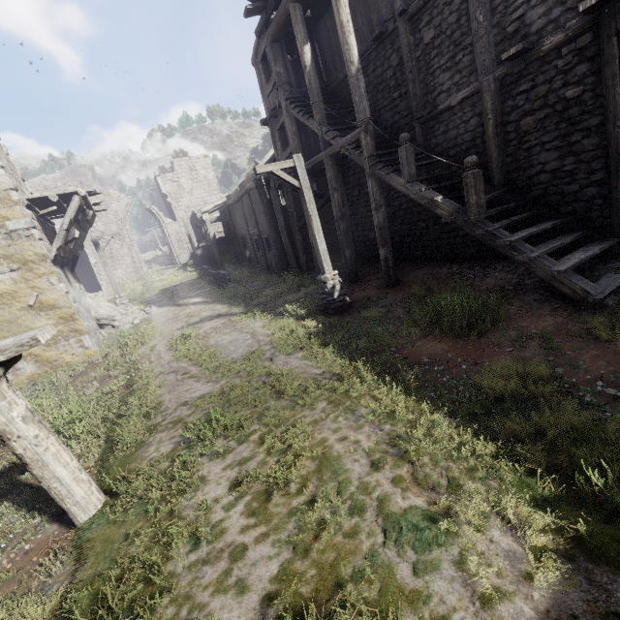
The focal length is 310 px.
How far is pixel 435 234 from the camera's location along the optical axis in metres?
11.0

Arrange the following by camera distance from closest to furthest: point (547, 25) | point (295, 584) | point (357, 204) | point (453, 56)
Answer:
1. point (295, 584)
2. point (547, 25)
3. point (453, 56)
4. point (357, 204)

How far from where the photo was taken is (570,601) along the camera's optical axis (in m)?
2.15

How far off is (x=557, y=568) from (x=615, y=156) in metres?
7.94

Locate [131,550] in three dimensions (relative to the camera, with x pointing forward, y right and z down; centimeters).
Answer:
(360, -207, 279)

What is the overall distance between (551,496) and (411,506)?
1270 mm

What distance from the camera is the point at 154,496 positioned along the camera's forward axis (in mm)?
4215

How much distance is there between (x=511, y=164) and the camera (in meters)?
8.21

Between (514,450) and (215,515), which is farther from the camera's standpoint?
(215,515)

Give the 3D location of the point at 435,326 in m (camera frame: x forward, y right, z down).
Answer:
(6.53, 2.64, 0.36)

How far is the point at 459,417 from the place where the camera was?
416 cm

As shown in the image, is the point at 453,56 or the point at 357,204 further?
the point at 357,204

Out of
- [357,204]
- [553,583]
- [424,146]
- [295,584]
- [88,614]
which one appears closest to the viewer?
[553,583]

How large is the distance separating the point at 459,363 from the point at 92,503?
6039 millimetres

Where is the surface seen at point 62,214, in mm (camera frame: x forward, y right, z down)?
(15086, -12045, -4644)

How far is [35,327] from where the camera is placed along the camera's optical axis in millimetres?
11344

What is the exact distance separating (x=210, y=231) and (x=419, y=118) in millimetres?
19946

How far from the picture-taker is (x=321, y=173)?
16.4 m

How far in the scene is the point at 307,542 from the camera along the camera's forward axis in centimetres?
310

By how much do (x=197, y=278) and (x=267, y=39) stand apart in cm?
1670

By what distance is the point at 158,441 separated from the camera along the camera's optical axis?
553 cm

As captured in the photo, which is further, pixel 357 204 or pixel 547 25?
pixel 357 204

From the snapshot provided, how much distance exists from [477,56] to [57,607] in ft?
41.6
